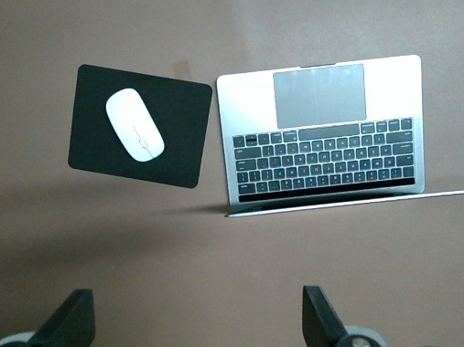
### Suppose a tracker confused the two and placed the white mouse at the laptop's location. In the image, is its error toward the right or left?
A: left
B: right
B: right

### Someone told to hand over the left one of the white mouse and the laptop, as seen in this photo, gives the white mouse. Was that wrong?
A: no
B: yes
A: no

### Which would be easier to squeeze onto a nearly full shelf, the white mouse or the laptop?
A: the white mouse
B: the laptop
A: the white mouse

